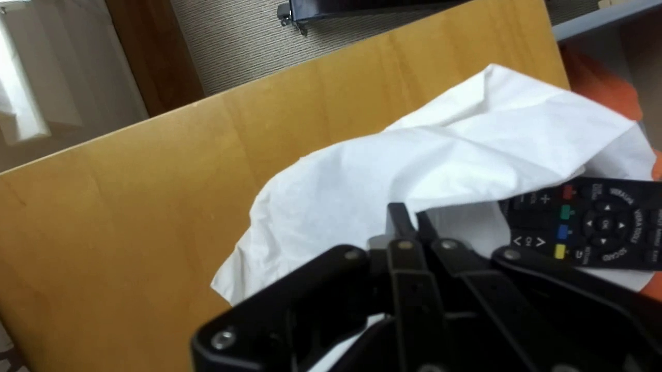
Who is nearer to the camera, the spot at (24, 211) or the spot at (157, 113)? the spot at (24, 211)
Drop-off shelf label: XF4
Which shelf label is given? The drop-off shelf label is XF4.
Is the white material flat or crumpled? It is crumpled and loosely folded.
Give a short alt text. A robot gripper at a white sheet of tissue or cloth near a remote on a wooden surface.
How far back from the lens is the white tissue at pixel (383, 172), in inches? 6.7 in
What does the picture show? A black gripper is over a crumpled white cloth or tissue on a wooden surface, with a black remote control partly beside it and something orange at the right edge.
